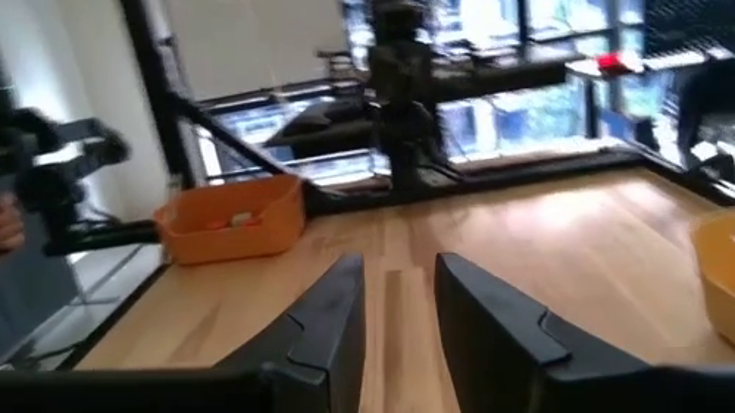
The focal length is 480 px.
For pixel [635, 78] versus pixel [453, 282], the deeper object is pixel [635, 78].
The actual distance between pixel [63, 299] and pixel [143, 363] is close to 250.2 centimetres.
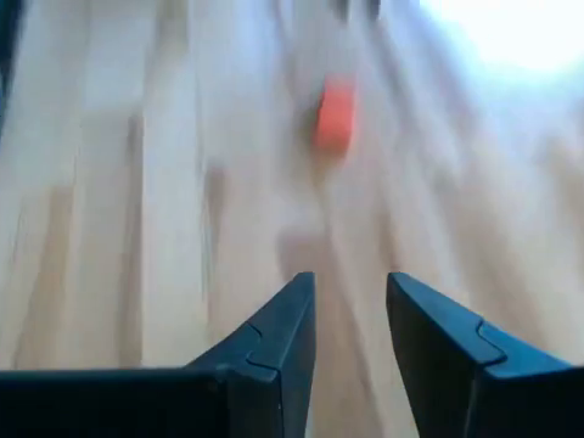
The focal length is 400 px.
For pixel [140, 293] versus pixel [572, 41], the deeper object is pixel [572, 41].
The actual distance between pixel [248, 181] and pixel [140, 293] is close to 10.4 centimetres.
